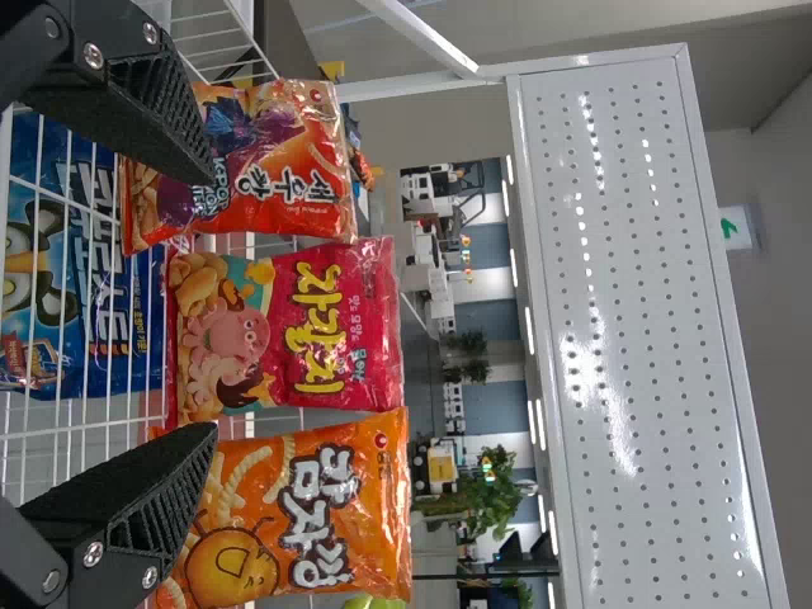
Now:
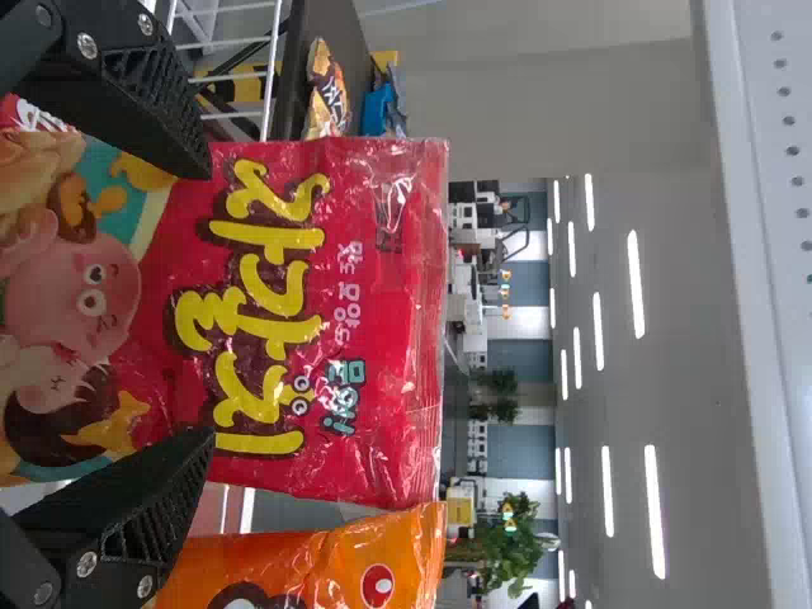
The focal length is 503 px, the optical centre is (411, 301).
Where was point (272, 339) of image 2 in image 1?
[326, 343]
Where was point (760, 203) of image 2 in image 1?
[542, 255]
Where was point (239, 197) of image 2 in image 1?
[303, 282]
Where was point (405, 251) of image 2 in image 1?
[378, 296]
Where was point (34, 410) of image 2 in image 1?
[228, 384]
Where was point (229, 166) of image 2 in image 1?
[294, 266]
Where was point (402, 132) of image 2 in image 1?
[356, 137]
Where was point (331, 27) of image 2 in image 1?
[287, 60]
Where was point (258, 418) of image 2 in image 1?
[324, 377]
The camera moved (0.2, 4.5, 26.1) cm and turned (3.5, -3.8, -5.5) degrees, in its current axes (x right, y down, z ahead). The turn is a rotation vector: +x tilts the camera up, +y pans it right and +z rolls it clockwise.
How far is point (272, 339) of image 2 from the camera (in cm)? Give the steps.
In image 1: (326, 343)
Lens distortion: small
With the camera's turn undone = (326, 343) rotated by (-3.5, 3.8, 5.5) degrees = (354, 367)
Parallax in x = 354 - 272 = 82 px
Pixels from centre = 354 - 411 = -57 px
Depth = (focal length * move right - pixels from centre * move ahead) / parallax = (503 * 0.2 - (-57) * 26.1) / 82 = (100.6 - (-1487.7)) / 82 = 1588.3 / 82 = 19.4 cm
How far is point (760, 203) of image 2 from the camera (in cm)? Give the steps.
In image 1: (542, 255)
Lens distortion: small
With the camera's turn undone = (542, 255) rotated by (-3.5, 3.8, 5.5) degrees = (580, 300)
Parallax in x = 580 - 760 = -180 px
Pixels from centre = 580 - 411 = 169 px
Depth = (focal length * move right - pixels from centre * move ahead) / parallax = (503 * 0.2 - 169 * 26.1) / (-180) = (100.6 - 4410.9) / (-180) = -4310.3 / (-180) = 23.9 cm
